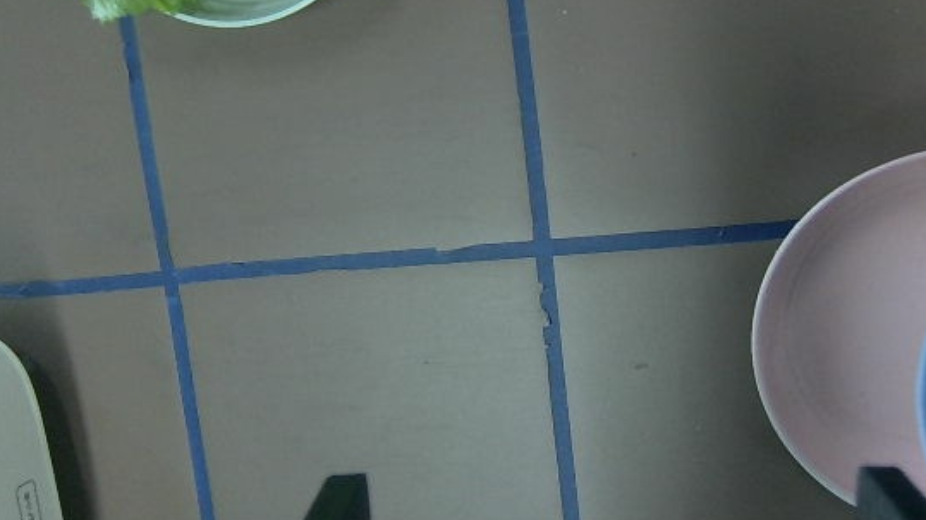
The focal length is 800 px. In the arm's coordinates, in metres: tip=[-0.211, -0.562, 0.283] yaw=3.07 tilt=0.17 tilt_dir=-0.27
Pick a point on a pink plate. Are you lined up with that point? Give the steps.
Pink plate: at (856, 280)
Where the gripper would land: (659, 261)
Offset right in the image ≈ 0.104 m
Offset up in the image ≈ -0.010 m
Image right, in the arm's axes = (cos(yaw), sin(yaw)) = (cos(3.07), sin(3.07)) = (-0.997, 0.072)
Image up, in the arm's axes = (-sin(yaw), cos(yaw)) = (-0.072, -0.997)
Move = offset right × image right + offset up × image up = 0.104 × (-0.997, 0.072) + (-0.010) × (-0.072, -0.997) = (-0.103, 0.017) m
Goal = tip + move = (-0.211, -0.562) + (-0.103, 0.017) = (-0.314, -0.545) m
Distance to move = √((-0.103)² + 0.017²) = 0.104 m
Lined up (within 0.02 m)? 0.104 ≥ 0.02, so no
